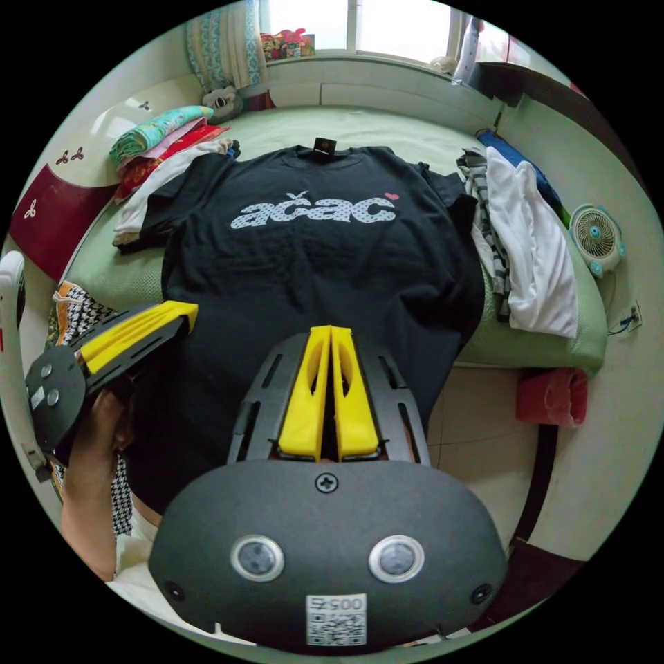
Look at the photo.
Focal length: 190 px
### Along the viewing direction, how far away is the spot at pixel [357, 199]? Tell me briefly.
I'd say 14.5 inches.

### In this picture, how far from the camera is the spot at pixel [397, 298]? Tell me briefly.
Depth: 10.8 inches.

### Does the spot at pixel [232, 174] or the spot at pixel [393, 311] sit farther from the camera? Tell me briefly.
My answer is the spot at pixel [232, 174].

### Quick one: the spot at pixel [407, 176] or the spot at pixel [264, 270], which is farther out from the camera? Tell me briefly.
Looks like the spot at pixel [407, 176].

### Estimate the distance between the camera and the spot at pixel [323, 261]. Tell me briefly.
The depth is 12.3 inches.

